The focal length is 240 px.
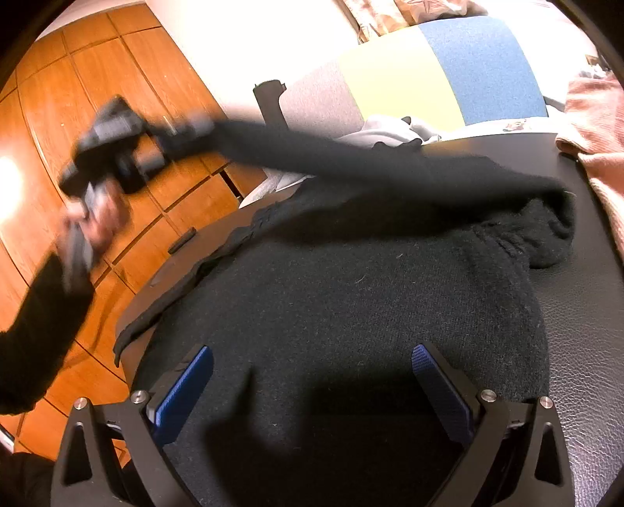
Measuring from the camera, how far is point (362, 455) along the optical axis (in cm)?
8.8

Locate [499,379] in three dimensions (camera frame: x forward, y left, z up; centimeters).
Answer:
(8.0, -8.9, -5.0)

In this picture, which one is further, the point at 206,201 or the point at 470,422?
the point at 206,201

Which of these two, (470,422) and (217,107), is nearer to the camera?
(470,422)

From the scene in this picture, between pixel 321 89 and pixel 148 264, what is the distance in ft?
3.725

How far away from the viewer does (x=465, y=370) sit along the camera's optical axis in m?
0.094

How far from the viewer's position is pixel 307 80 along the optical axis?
81.0cm

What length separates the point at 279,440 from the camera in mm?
111

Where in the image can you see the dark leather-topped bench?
(585,351)

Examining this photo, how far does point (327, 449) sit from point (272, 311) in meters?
0.128

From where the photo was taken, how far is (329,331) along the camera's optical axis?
160 mm

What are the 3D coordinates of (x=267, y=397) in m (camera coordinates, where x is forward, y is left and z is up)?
(0.139, 0.028, -0.080)

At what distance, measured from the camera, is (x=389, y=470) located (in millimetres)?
76

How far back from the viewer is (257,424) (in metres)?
0.125

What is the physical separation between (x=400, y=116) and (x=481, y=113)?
0.320 meters

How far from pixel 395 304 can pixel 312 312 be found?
0.062m

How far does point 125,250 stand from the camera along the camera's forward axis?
893mm

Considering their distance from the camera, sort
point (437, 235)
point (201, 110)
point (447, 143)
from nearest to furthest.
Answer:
1. point (437, 235)
2. point (447, 143)
3. point (201, 110)
